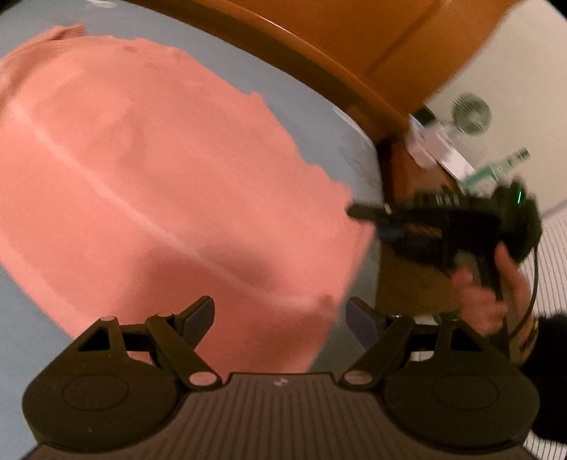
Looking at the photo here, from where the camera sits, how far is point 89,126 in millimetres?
169

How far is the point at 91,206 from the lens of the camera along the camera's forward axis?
0.510 feet

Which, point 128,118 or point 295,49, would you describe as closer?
point 128,118

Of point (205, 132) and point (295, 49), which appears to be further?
point (295, 49)

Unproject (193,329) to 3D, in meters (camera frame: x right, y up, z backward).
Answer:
(-0.039, -0.040, -0.108)

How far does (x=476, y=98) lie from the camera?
0.450 meters

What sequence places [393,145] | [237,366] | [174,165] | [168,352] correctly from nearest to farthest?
[168,352] < [237,366] < [174,165] < [393,145]

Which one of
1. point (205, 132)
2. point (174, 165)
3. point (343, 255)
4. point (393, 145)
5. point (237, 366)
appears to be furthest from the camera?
point (393, 145)

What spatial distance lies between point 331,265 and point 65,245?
9.50 inches

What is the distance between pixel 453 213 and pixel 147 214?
0.806 feet

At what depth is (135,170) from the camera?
0.180 meters

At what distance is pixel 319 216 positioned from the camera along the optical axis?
0.286 meters

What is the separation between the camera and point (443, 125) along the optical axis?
0.482 meters

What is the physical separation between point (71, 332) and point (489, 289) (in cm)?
33.2

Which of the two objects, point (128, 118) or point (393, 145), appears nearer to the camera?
point (128, 118)

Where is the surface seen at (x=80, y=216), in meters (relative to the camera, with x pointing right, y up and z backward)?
(-0.144, 0.016, -0.150)

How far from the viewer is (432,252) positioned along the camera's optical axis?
0.749ft

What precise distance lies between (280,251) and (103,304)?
6.15 inches

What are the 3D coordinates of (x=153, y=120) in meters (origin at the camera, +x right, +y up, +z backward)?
(-0.117, 0.108, -0.205)

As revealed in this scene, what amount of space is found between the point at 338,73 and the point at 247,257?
36.4 centimetres

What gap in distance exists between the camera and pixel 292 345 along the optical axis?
20.9 centimetres

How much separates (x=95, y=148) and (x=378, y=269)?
0.372m

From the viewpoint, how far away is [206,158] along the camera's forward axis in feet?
0.741
